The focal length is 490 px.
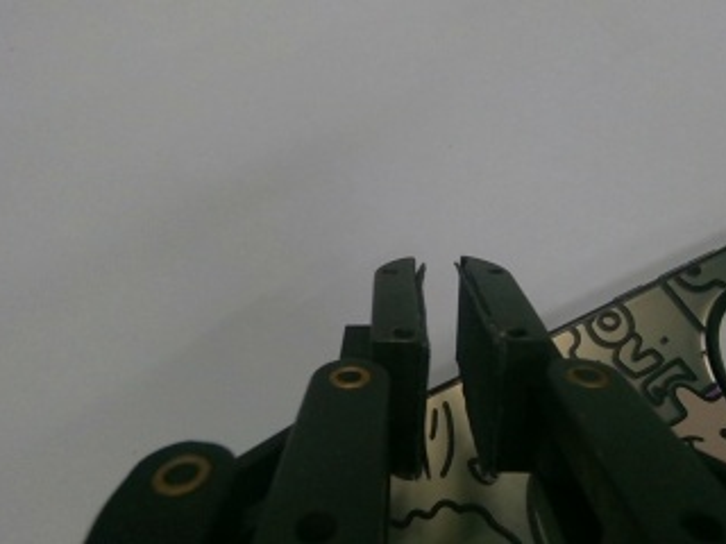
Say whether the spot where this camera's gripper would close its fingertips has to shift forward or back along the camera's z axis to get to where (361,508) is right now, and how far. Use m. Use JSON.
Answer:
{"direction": "back", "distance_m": 0.065}

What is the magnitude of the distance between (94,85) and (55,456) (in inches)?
5.67

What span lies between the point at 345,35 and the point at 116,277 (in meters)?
0.14

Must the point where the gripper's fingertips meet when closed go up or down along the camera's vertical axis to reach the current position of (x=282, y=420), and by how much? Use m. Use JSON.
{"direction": "down", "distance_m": 0.033}

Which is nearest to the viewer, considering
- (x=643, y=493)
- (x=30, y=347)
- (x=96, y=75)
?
(x=643, y=493)

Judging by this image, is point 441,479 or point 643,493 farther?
point 441,479

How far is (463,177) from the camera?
174mm

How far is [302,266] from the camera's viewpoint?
0.16m

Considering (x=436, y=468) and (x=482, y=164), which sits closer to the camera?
(x=436, y=468)

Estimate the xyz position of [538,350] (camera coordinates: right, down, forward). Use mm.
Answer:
(25, 11, 68)

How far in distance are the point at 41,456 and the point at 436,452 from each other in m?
0.10

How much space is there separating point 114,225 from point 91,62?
87 mm

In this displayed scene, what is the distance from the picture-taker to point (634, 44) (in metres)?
0.21

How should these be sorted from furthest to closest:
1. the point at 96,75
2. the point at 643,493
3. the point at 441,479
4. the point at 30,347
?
the point at 96,75 > the point at 30,347 > the point at 441,479 > the point at 643,493

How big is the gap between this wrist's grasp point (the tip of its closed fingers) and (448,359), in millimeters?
33

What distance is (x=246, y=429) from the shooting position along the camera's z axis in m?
0.13

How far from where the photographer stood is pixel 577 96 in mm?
192

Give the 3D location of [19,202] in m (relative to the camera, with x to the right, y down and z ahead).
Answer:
(-0.118, -0.024, 0.174)

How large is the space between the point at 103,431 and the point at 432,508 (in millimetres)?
89

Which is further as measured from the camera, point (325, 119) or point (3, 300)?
point (325, 119)

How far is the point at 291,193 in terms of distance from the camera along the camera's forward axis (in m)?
0.17

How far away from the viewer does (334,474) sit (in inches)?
2.02

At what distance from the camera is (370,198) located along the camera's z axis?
170 millimetres

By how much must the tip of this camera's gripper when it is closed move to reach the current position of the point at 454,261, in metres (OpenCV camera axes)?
(0.015, -0.011, 0.045)

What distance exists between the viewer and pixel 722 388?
125 mm

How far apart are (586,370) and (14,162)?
7.97 inches

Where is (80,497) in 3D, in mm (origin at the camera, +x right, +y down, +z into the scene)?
(-71, 57, 127)
